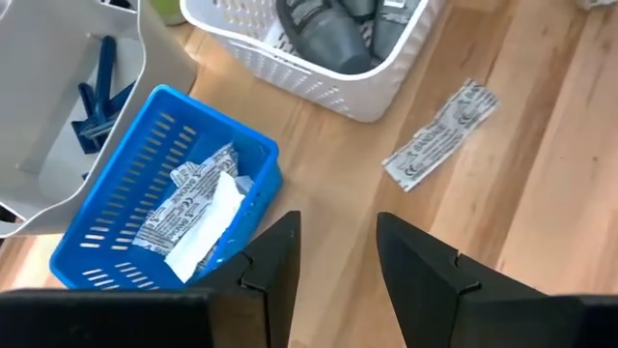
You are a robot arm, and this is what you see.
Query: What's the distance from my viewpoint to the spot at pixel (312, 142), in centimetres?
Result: 24.9 centimeters
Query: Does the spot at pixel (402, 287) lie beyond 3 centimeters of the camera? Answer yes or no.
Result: yes
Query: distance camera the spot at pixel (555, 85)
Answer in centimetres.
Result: 21.1 centimeters
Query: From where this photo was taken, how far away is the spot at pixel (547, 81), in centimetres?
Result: 21.3 centimeters
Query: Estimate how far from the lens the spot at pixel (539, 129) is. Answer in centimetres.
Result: 20.8 centimeters
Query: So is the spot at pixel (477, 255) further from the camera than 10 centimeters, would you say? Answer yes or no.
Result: yes
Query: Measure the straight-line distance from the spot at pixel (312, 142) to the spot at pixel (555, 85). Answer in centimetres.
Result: 17.4 centimeters
